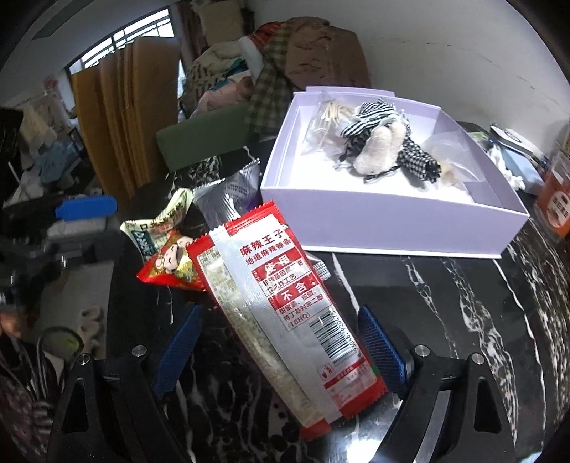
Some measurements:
At what distance from the camera does point (176, 244) appear? Roughly is fine. Don't use digits. Answer: Fourteen centimetres.
Please tell me the depth of point (433, 255) as seen from the camera. Roughly is fine. Don't use digits. Answer: Fifteen centimetres.
How far is point (361, 374) from where the picture was taken? Roughly is fine. Don't use digits. Answer: Ten centimetres.
What is the distance between the camera and point (200, 222)? Roughly is fine. Don't use digits. Answer: Twenty centimetres.
From the camera, how far is point (361, 407)? Roughly is fine. Don't use digits. Answer: Nine centimetres.
Compare point (385, 93) with point (363, 119): which one is closer to the camera? Answer: Point (363, 119).
What distance is there between point (385, 93) and point (361, 407)? Roughly is fine. Don't use digits. Answer: Fifty-eight centimetres.
Any idea how far point (176, 244) is from point (433, 255)? Roughly is fine. Don't use digits. Answer: Twenty centimetres.
